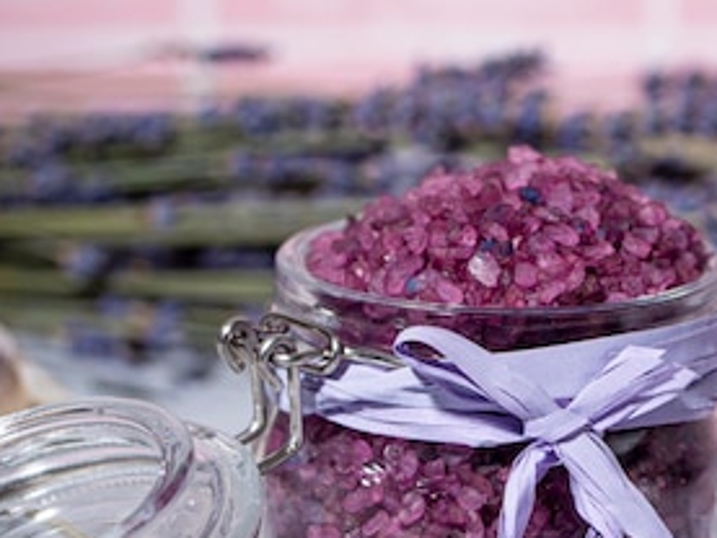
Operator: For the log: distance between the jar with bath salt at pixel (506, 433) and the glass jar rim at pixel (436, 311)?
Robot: The distance is about 1.0 inches.
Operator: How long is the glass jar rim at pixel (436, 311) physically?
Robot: Roughly 3.3 inches at its longest.
